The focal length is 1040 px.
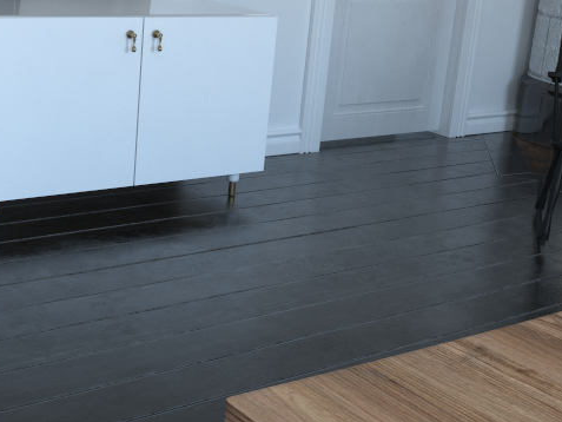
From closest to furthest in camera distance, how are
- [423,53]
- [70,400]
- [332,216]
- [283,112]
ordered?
1. [70,400]
2. [332,216]
3. [283,112]
4. [423,53]

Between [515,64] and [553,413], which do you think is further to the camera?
[515,64]

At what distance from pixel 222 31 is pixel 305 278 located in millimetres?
1025

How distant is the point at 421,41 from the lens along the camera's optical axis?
17.6 feet

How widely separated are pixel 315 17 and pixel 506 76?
1508mm

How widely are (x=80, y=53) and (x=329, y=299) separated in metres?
1.18

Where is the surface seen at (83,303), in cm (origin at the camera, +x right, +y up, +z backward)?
(-57, -27, -298)

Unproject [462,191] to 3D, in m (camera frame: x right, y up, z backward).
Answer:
(0.79, 0.09, -4.56)

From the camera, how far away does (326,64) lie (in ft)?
16.0

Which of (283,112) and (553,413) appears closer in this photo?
(553,413)

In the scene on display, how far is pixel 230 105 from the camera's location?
3.92 metres

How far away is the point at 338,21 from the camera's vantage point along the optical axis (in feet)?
16.3

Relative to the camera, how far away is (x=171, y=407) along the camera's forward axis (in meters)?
2.45

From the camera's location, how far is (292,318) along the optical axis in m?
3.03

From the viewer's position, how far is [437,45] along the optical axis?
5453mm

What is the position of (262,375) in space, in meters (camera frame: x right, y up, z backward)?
(-0.05, -0.42, -2.66)

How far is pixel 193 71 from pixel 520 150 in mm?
2321

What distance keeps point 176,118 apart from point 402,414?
2.87m

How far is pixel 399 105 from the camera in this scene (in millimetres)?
5414

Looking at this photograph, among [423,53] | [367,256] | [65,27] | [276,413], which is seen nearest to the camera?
[276,413]

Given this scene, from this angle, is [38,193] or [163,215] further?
[163,215]

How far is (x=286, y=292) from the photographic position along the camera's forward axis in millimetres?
3220

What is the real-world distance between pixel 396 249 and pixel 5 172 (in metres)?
1.39
